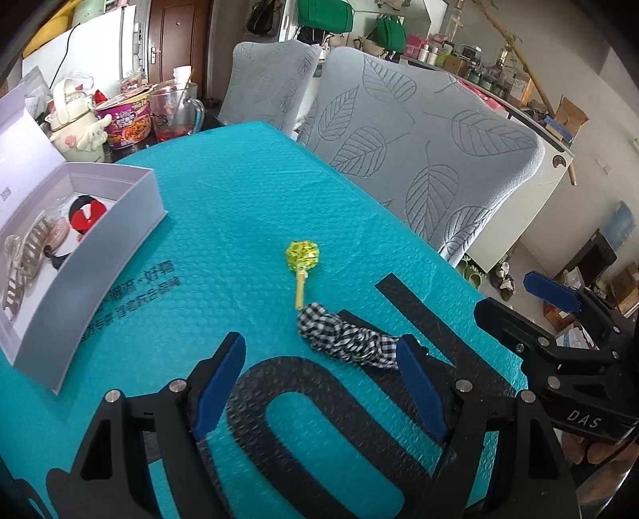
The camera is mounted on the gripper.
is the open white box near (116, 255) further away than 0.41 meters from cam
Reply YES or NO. NO
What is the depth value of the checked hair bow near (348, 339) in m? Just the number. 0.150
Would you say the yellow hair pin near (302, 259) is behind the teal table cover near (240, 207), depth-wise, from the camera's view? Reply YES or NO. NO
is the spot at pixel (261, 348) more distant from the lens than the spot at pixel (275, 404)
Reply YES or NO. YES
